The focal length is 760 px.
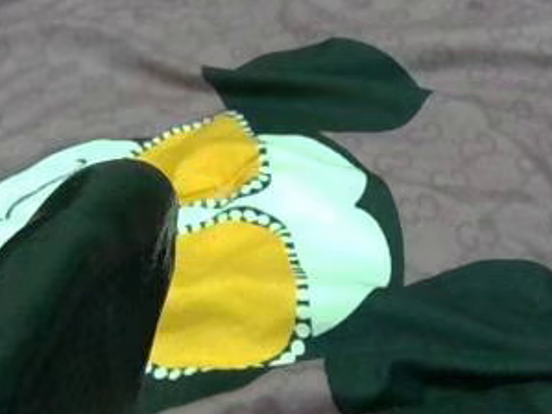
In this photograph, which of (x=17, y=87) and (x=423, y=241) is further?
(x=17, y=87)

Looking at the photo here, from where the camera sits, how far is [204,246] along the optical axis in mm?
287

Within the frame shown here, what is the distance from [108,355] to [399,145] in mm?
254

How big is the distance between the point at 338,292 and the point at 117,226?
0.590 ft

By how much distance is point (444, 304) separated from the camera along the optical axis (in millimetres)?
248

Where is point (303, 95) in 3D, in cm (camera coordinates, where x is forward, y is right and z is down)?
(36.0, 1.3, -5.4)

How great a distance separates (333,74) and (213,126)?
0.065m

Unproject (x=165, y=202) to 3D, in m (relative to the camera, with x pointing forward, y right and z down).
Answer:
(0.101, -0.014, -0.001)

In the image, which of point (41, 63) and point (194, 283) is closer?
point (194, 283)

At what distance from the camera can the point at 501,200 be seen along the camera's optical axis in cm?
28.5

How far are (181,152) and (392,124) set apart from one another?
0.094m

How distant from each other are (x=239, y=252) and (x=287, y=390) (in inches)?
2.77

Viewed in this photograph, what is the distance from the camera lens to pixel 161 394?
0.796 ft

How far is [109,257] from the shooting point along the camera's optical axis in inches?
3.15

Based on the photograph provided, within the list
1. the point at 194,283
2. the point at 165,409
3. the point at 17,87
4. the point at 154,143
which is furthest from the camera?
the point at 17,87

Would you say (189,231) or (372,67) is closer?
(189,231)

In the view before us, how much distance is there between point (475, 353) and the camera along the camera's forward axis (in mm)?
227

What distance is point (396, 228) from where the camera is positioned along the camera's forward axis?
0.922 feet

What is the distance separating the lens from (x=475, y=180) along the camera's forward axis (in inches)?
11.68

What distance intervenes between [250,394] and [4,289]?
161mm

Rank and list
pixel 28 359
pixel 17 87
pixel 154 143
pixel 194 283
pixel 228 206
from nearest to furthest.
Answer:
pixel 28 359
pixel 194 283
pixel 228 206
pixel 154 143
pixel 17 87

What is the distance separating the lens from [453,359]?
22.4 centimetres

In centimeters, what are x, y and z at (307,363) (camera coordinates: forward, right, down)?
(23.0, 1.0, 4.7)
